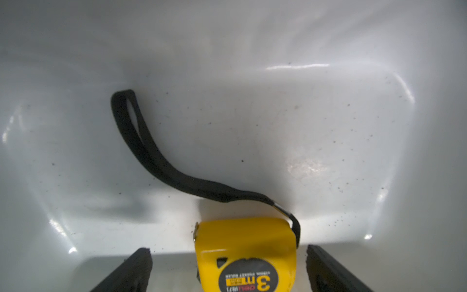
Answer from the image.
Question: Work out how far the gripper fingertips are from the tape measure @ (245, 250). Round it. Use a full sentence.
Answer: Measured from the fingertips, the tape measure @ (245, 250) is 1 cm away.

